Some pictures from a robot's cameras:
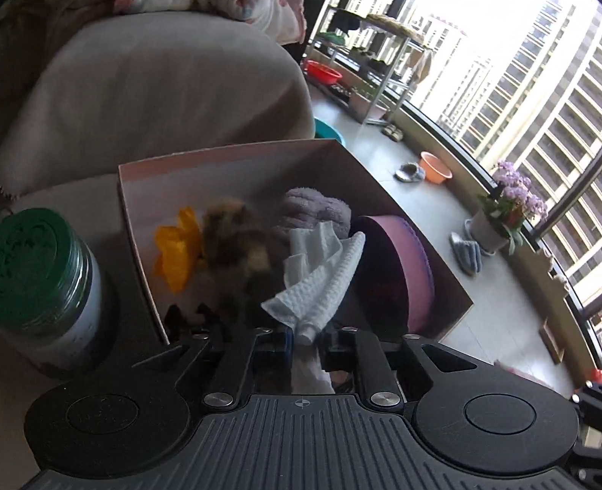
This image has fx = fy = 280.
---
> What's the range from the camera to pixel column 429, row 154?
It's about 178.8 cm away.
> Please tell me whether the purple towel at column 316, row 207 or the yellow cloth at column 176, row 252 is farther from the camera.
The purple towel is further.
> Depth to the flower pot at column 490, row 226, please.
About 131.9 cm.
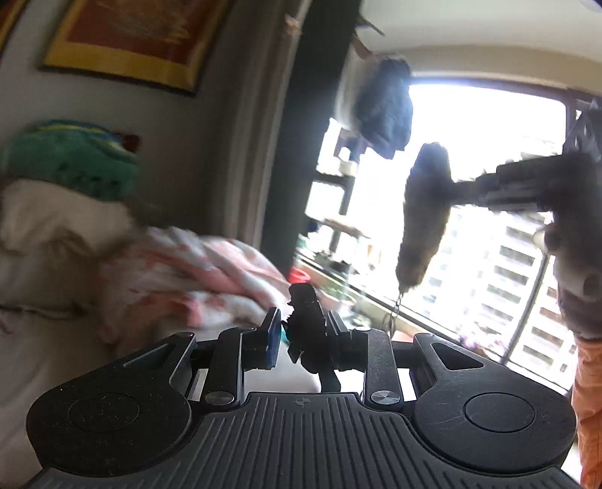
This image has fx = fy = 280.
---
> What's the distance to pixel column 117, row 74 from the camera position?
I'd say 73.6 cm.
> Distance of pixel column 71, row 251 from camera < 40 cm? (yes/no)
No.
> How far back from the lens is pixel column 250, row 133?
Pixel column 250, row 133 sits about 79.5 cm away.
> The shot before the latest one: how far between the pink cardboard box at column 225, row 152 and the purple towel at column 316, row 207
My estimate is 7.7 cm.
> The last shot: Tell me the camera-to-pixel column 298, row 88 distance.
It's 89.8 cm away.
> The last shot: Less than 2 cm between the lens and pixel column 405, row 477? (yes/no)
No.
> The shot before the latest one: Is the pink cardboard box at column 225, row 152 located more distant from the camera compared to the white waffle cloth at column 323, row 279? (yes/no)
Yes.
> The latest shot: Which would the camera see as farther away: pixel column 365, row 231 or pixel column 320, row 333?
Pixel column 365, row 231 is further away.
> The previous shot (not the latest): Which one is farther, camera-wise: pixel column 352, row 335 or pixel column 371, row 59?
The more distant is pixel column 371, row 59.
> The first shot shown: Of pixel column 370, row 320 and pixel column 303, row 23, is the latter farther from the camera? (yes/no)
Yes.
